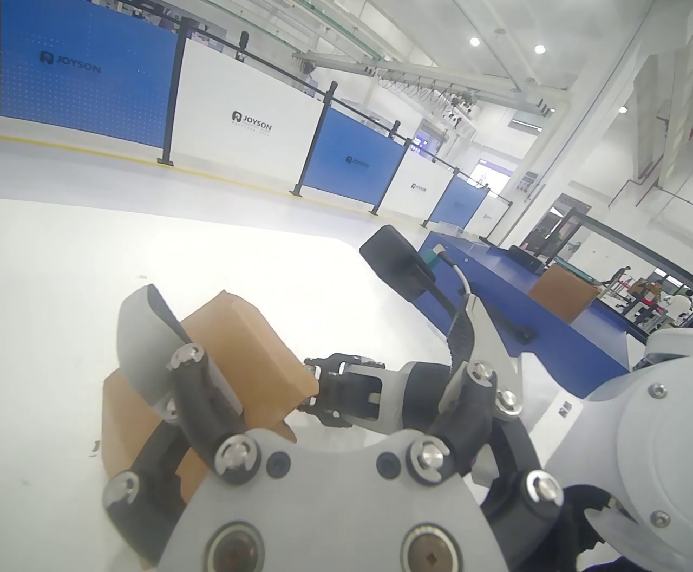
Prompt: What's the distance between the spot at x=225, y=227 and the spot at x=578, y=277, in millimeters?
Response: Approximately 653 millimeters.

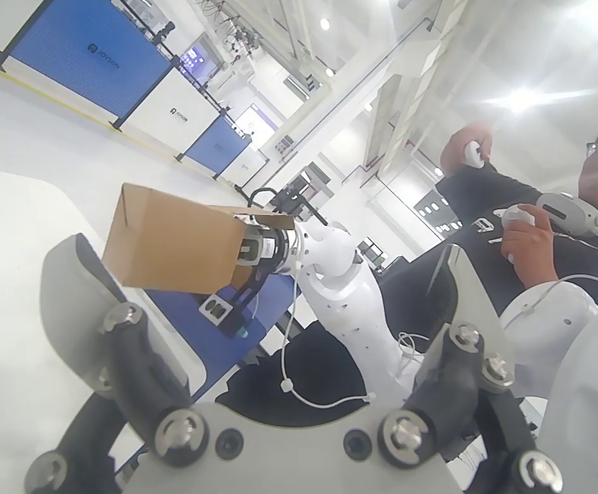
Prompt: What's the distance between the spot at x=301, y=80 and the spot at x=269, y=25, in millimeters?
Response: Approximately 1206 millimeters.

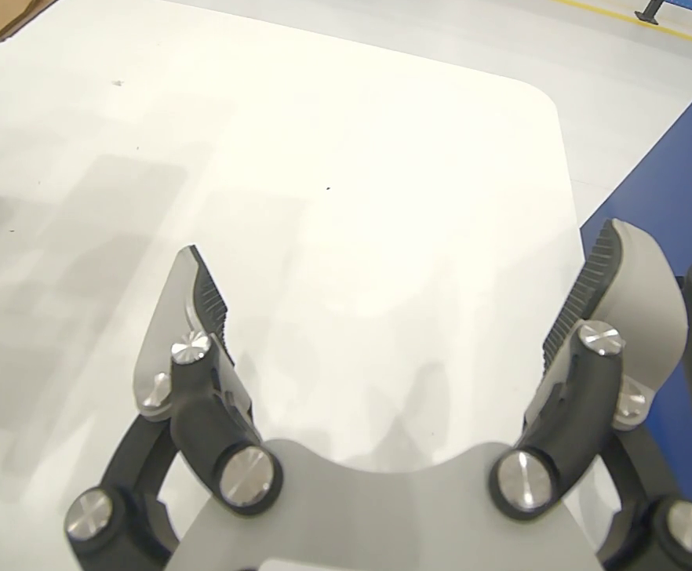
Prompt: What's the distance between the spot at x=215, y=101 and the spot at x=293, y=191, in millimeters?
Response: Approximately 146 millimeters.

